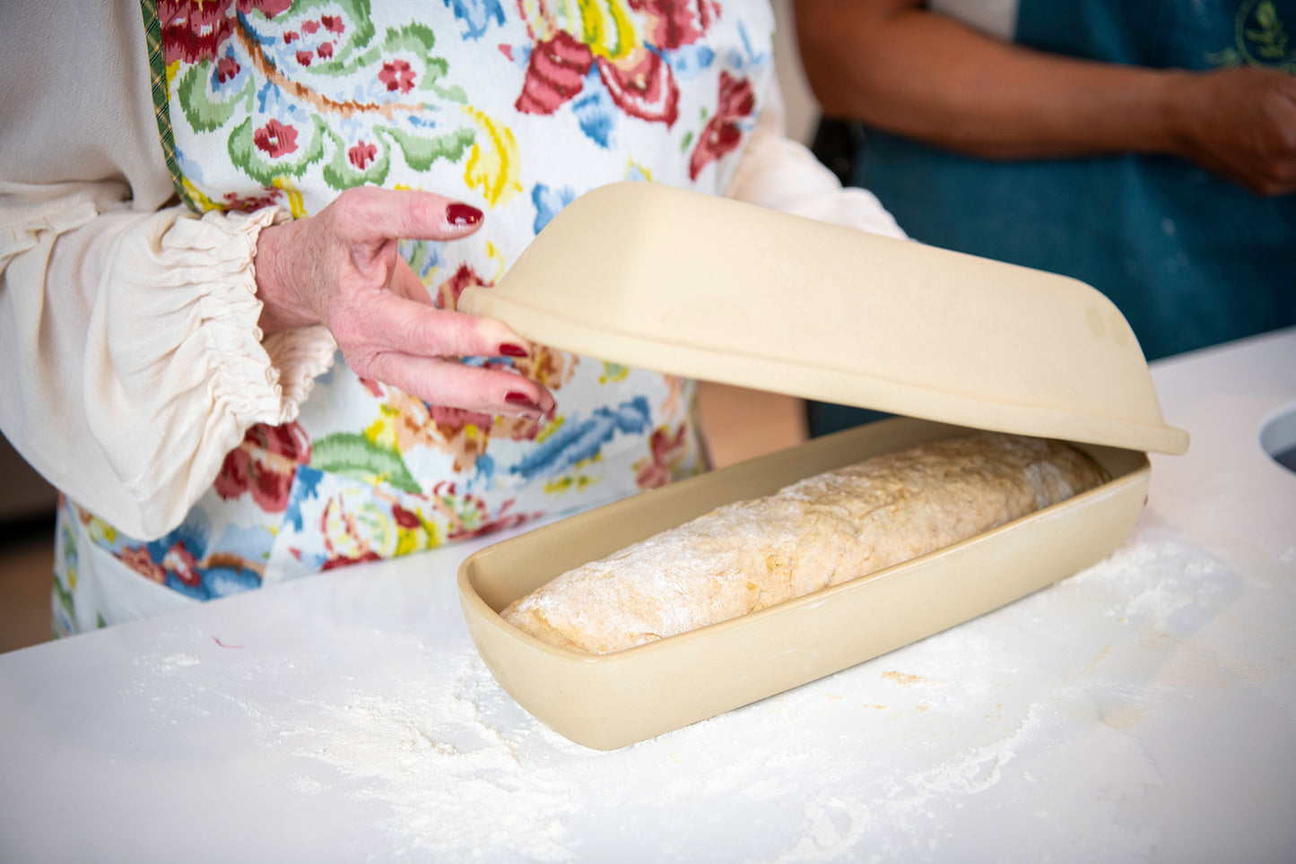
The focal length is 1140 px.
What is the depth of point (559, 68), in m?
0.663
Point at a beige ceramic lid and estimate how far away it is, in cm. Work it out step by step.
Position in the image: (827, 317)
Opposite edges: (465, 291), (1148, 380)
Size in the image = sqrt((1148 - 465)^2 + (380 - 291)^2) = 689 px
Actual size ≈ 30.6 cm
Depth = focal length * actual size / size in the image = 1140 * 30.6 / 689 = 50.6 cm
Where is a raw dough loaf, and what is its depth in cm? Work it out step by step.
Position in the image: (803, 541)
Opposite edges: (507, 619), (1082, 453)
Size in the image = sqrt((1082 - 507)^2 + (619 - 453)^2) = 598 px
Actual size ≈ 30.2 cm
Depth = focal length * actual size / size in the image = 1140 * 30.2 / 598 = 57.6 cm
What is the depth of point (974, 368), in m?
0.534
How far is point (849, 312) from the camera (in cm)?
50.7
